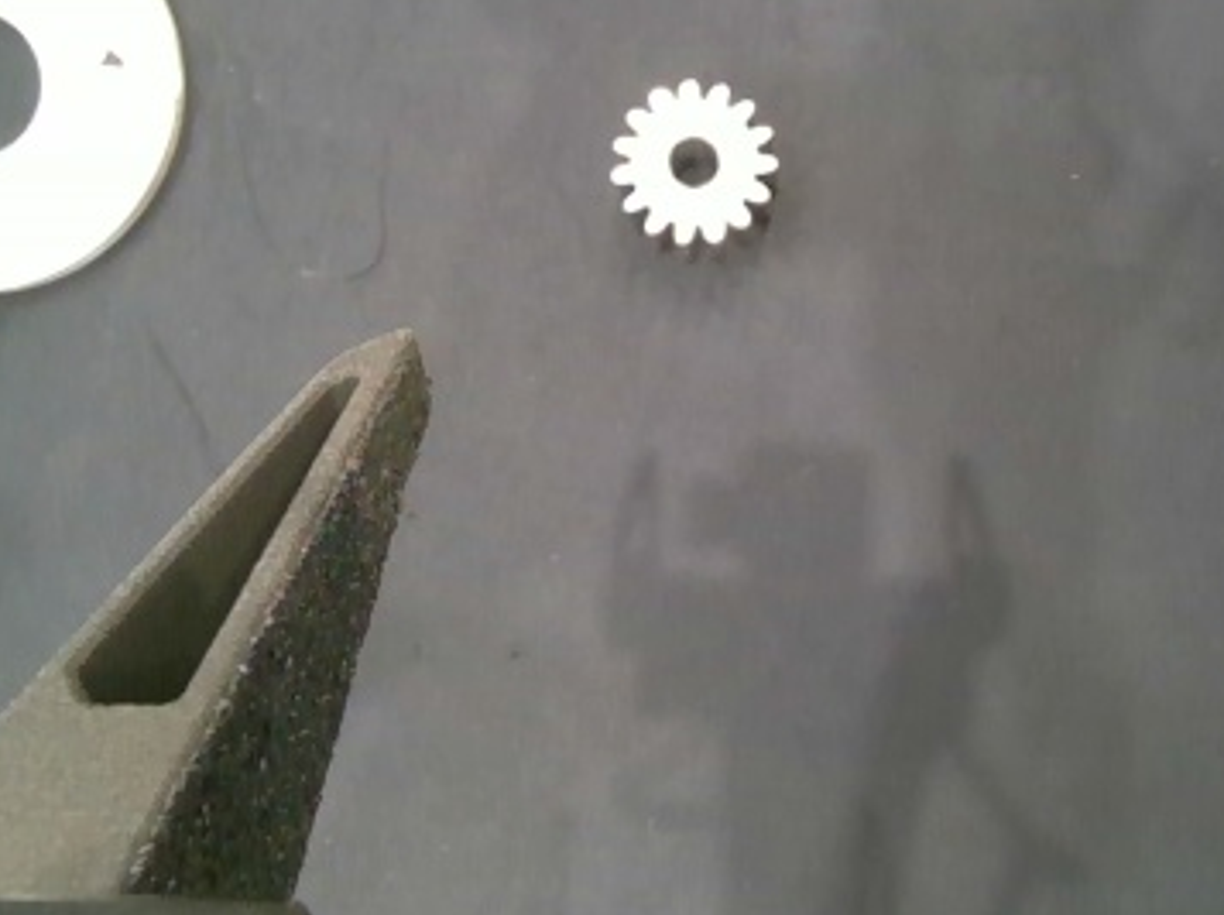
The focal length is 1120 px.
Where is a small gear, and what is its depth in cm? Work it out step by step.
Location: (694, 169)
Opposite edges: (685, 246), (703, 89)
Apparent size = √((703 - 685)² + (246 - 89)²) = 158 px
Physical size ≈ 4.8 cm
Distance from the camera = focal length · physical size / apparent size = 1120 · 4.8 / 158 = 34.0 cm
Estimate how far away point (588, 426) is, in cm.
37.1
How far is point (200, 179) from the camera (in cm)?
37.5
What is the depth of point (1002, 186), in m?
0.367
